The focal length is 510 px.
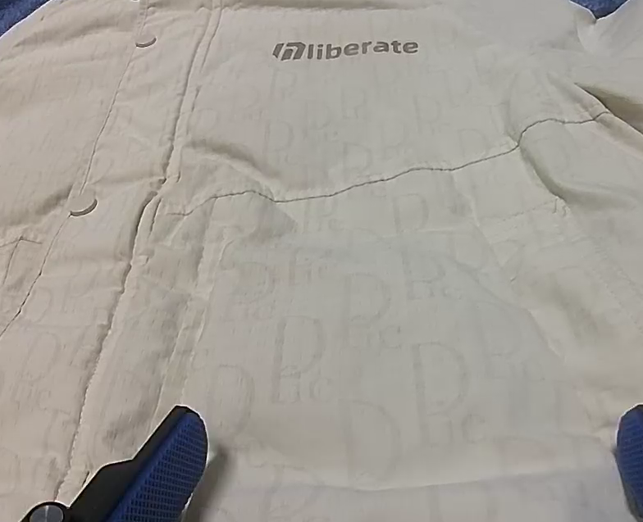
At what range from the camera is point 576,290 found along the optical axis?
0.14 metres

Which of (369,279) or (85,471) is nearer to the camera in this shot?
(85,471)

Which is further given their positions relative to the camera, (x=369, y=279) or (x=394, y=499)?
(x=369, y=279)

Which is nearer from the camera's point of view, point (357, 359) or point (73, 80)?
point (357, 359)

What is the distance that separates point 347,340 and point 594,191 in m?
0.11

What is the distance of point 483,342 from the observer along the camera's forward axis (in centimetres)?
13.8

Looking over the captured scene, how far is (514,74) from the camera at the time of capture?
23.7cm

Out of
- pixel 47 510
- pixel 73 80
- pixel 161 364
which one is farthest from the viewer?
pixel 73 80

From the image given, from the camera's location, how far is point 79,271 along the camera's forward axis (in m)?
0.19

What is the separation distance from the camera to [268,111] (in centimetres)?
24.7

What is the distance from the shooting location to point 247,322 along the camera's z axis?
0.16m

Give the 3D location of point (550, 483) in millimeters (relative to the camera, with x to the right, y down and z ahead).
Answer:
(52, 53, 102)

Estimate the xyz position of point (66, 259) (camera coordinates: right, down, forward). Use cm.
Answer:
(-11.2, -0.1, 20.1)

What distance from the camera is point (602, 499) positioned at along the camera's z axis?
9.6 centimetres

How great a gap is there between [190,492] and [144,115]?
21.6 centimetres

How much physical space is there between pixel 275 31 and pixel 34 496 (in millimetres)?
278

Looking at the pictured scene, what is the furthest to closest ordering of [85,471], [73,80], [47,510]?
[73,80], [85,471], [47,510]

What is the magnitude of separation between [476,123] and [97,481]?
0.21 metres

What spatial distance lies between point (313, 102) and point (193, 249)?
0.10 m

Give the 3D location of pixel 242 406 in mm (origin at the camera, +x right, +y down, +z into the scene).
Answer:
(-22, 39, 134)

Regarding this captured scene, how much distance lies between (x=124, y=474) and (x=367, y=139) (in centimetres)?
18.2

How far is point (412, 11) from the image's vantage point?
0.29m

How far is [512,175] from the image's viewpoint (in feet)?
0.66
